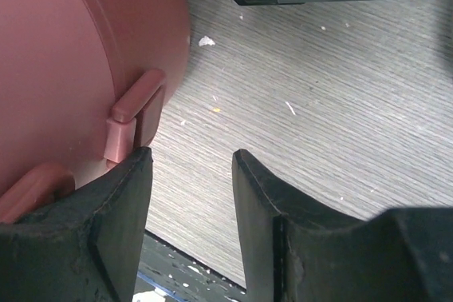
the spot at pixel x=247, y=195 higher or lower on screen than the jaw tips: lower
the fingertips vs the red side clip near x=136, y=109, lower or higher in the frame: lower
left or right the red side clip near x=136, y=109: left
